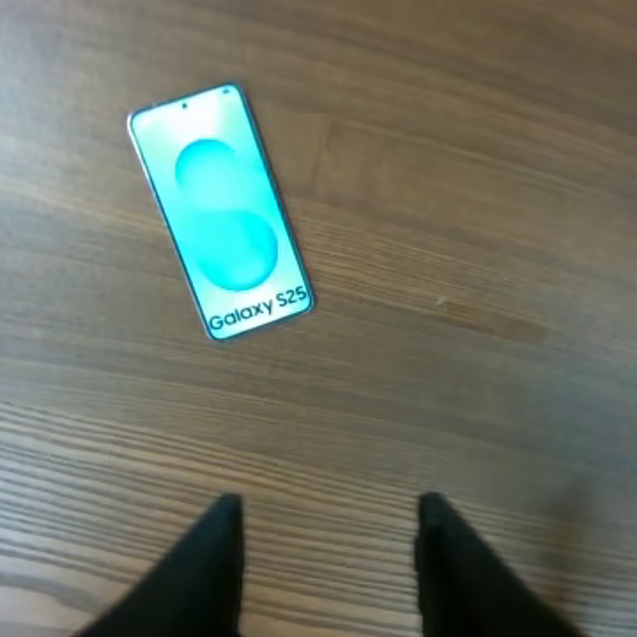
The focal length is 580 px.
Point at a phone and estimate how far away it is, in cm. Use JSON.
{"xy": [195, 135], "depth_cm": 34.0}
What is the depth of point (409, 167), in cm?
37.2
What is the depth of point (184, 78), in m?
0.34
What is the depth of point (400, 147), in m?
0.37
